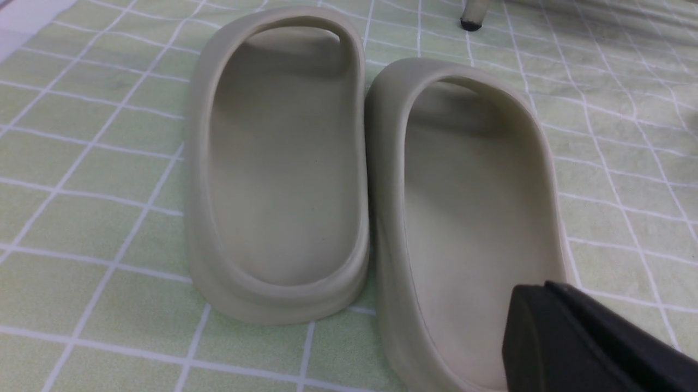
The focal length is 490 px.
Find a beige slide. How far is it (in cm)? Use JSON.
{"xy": [277, 210], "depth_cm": 25.8}
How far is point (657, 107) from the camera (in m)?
0.45
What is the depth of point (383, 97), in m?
0.28
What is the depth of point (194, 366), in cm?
20.6
